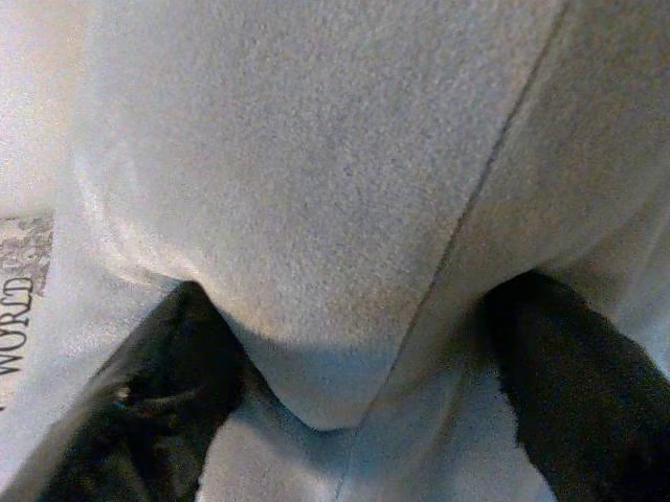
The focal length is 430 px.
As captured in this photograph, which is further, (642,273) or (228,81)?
(642,273)

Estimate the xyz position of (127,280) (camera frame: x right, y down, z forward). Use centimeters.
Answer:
(-4.5, 0.7, 9.2)

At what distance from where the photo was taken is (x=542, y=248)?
6.9 cm

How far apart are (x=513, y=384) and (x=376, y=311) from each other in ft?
0.11

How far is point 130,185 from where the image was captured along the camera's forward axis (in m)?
0.08

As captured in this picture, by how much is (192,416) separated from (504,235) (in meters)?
0.06

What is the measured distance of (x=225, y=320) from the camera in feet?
0.25

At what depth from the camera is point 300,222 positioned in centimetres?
6.1

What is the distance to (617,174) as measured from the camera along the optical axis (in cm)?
6.2

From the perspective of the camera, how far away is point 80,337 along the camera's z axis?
4.16 inches

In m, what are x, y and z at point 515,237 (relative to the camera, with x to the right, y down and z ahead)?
(0.027, -0.001, 0.064)

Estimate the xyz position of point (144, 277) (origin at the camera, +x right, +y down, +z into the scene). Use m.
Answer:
(-0.039, 0.006, 0.087)

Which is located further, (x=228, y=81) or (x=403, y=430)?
(x=403, y=430)

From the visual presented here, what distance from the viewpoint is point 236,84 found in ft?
0.20

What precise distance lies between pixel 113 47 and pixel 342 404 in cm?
7.6

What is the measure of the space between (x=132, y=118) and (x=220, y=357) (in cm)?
4.4

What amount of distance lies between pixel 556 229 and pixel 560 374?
0.080 ft

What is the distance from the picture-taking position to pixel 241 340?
0.260 feet

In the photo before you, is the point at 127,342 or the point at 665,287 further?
the point at 665,287

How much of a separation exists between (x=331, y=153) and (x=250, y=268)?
22 millimetres

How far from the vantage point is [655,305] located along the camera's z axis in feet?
0.31
